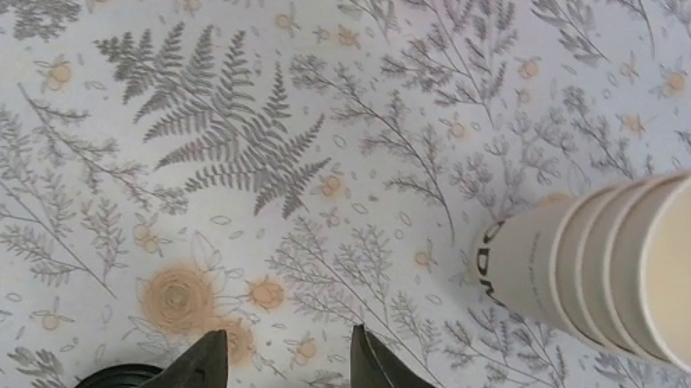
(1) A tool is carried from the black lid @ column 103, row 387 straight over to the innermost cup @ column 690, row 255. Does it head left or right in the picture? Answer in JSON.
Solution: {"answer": "right"}
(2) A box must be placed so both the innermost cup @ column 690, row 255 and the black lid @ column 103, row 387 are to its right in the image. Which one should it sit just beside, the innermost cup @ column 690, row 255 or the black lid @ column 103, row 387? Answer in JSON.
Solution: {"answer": "the black lid"}
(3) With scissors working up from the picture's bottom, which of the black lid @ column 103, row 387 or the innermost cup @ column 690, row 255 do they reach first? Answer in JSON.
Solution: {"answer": "the black lid"}
